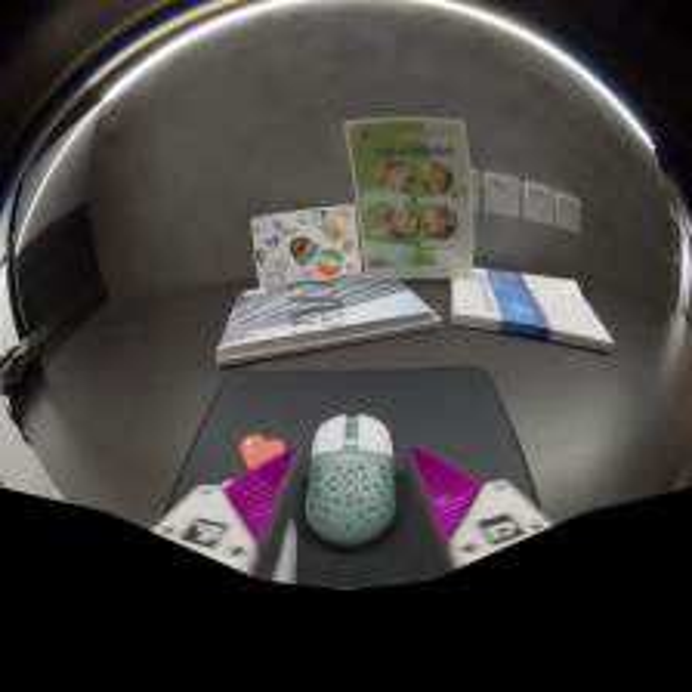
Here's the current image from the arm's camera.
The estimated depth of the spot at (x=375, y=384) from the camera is 10.7 in.
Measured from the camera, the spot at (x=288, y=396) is 10.4 in away.
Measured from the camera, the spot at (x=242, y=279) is 23.8 in away.
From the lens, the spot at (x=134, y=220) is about 20.6 in away.
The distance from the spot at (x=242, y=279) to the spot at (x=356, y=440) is 21.5 in.
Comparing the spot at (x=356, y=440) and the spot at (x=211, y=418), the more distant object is the spot at (x=211, y=418).
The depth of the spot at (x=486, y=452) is 7.3 in.
